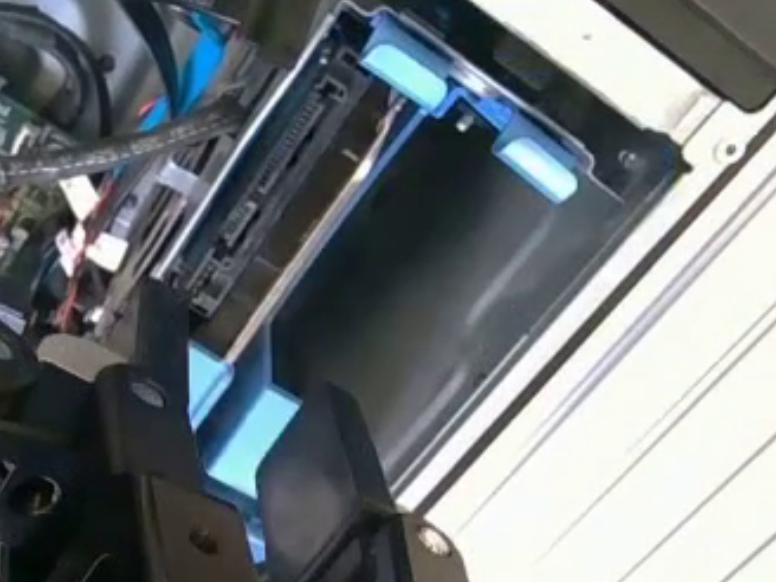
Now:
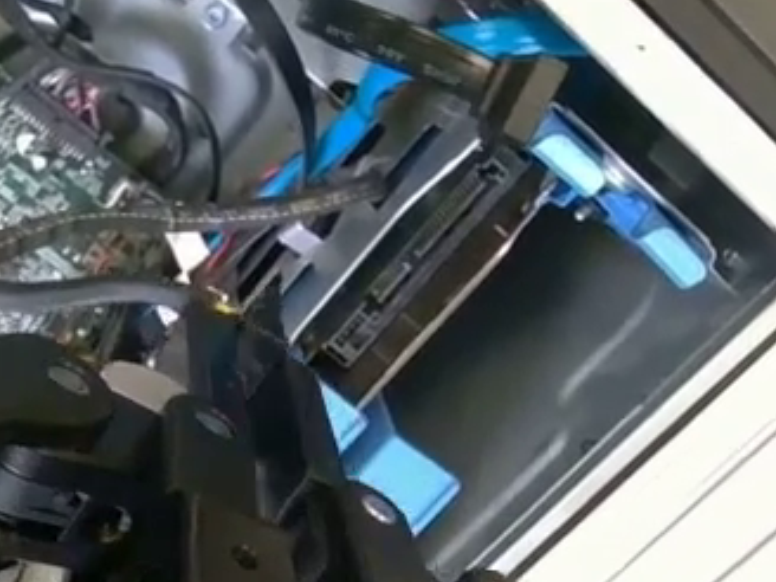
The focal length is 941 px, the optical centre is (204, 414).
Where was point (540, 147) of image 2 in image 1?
[368, 60]
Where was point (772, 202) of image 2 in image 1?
[635, 97]
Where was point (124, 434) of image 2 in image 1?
moved
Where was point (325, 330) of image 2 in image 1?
[177, 281]
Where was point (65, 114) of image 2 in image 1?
out of view
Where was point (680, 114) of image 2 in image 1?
[513, 7]
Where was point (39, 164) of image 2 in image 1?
out of view
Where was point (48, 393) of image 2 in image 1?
on the gripper
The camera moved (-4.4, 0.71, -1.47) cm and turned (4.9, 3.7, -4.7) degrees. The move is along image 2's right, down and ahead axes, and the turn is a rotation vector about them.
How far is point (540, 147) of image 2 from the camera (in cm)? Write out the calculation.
In image 1: (368, 60)
Lens distortion: small
With the camera's turn undone = (368, 60) rotated by (-4.9, -3.7, 4.7) degrees = (327, 164)
Shift in x = 327 − 540 = -213 px
Pixels from centre = 327 − 204 = 123 px
Depth = (focal length × move right − pixels from centre × move ahead) / shift = (941 × (-4.4) − 123 × (-1.47)) / (-213) = (-4140.4 − (-180.81)) / (-213) = -3959.59 / (-213) = 18.6 cm
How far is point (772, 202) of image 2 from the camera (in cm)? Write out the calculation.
In image 1: (635, 97)
Lens distortion: small
With the camera's turn undone = (635, 97) rotated by (-4.9, -3.7, 4.7) degrees = (575, 223)
Shift in x = 575 − 772 = -197 px
Pixels from centre = 575 − 204 = 371 px
Depth = (focal length × move right − pixels from centre × move ahead) / shift = (941 × (-4.4) − 371 × (-1.47)) / (-197) = (-4140.4 − (-545.37)) / (-197) = -3595.03 / (-197) = 18.2 cm
